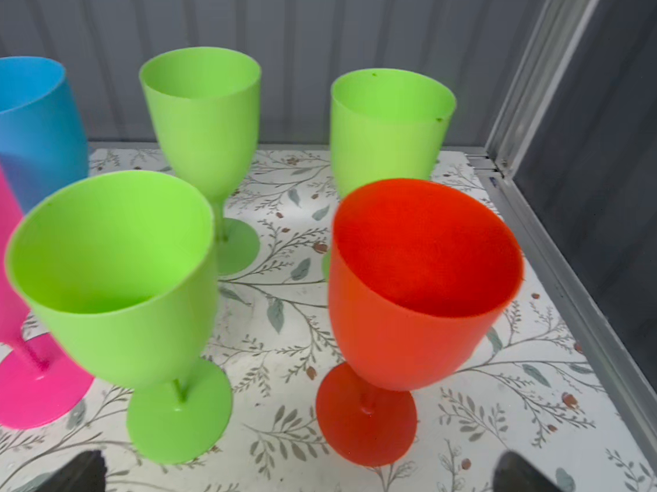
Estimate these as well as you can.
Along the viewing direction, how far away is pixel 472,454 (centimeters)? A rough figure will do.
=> Approx. 28 centimeters.
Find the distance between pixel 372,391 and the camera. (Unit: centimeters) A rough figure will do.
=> Approx. 30 centimeters.
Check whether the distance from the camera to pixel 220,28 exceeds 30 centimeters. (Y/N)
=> Y.
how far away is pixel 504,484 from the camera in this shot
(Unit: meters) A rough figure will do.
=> Approx. 0.09 meters.
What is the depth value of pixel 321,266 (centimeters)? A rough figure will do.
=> Approx. 39 centimeters.
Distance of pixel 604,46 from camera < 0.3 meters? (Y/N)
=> N.
